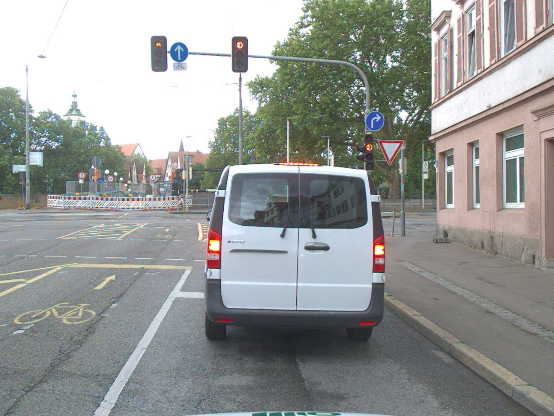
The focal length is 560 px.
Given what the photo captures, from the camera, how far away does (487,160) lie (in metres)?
14.9

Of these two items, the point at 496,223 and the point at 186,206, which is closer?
the point at 496,223

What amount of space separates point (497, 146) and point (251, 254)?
10.7m

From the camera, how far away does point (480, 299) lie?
869cm

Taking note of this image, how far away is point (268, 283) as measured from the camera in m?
5.45

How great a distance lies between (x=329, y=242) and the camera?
549 cm

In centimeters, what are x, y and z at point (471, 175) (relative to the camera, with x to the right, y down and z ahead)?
(565, -89, 1633)

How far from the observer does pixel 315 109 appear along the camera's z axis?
4326 cm

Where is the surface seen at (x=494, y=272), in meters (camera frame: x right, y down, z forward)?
(4.35, 1.23, 11.27)

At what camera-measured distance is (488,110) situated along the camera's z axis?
14.5 m

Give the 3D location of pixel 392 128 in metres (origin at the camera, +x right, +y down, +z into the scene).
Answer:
(10.22, -6.67, 49.56)

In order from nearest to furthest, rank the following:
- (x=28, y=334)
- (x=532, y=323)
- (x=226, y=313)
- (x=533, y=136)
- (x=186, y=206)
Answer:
(x=226, y=313)
(x=28, y=334)
(x=532, y=323)
(x=533, y=136)
(x=186, y=206)

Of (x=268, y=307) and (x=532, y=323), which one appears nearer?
(x=268, y=307)

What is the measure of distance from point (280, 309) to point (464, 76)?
13.0m

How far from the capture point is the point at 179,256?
542 inches

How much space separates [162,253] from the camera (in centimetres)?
1442

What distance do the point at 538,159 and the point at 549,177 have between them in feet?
1.85

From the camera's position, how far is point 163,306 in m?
7.93

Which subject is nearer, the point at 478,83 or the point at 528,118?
the point at 528,118

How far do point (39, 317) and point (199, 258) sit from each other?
6.62m

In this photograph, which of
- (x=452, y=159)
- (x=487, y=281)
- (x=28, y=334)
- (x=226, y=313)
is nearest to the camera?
(x=226, y=313)

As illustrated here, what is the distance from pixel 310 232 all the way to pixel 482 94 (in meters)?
11.4

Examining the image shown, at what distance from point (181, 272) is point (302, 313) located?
6.14m
